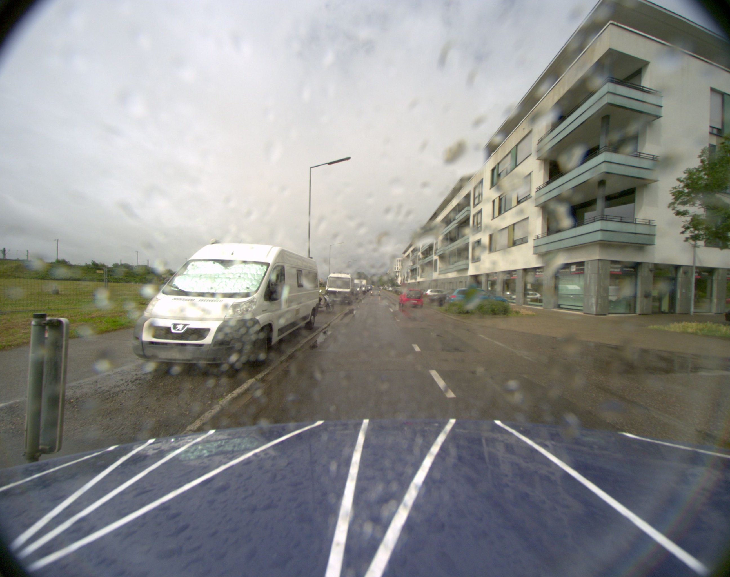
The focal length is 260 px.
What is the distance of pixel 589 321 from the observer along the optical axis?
12448mm

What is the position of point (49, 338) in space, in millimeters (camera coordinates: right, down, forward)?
(-7914, 1175, 6408)

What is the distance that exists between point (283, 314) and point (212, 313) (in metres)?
1.72

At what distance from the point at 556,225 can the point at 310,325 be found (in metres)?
24.5

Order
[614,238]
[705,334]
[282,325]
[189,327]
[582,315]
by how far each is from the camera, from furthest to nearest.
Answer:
[582,315] > [614,238] > [705,334] > [282,325] > [189,327]

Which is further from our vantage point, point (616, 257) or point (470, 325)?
point (616, 257)

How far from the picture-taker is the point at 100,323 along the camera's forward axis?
8.33 meters

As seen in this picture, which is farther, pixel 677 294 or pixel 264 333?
pixel 677 294

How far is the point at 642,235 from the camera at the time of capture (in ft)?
45.9

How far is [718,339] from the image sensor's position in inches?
334

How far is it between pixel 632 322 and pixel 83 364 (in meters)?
20.1

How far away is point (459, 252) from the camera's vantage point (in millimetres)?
39844

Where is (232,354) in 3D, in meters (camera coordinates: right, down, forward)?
(-2.08, 0.98, 3.99)

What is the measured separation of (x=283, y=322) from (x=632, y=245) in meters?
18.7

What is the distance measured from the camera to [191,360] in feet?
12.5

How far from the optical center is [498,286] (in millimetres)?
25751

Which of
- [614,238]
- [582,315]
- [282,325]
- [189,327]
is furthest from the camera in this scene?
[582,315]

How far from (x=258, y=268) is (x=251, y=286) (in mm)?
536

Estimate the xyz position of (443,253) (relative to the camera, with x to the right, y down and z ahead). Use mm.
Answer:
(13930, -6908, 46304)

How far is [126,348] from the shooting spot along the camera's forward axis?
13.1 ft

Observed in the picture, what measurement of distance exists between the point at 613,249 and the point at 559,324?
6.38 m

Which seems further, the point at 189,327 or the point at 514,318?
the point at 514,318

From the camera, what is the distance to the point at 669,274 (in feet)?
53.1
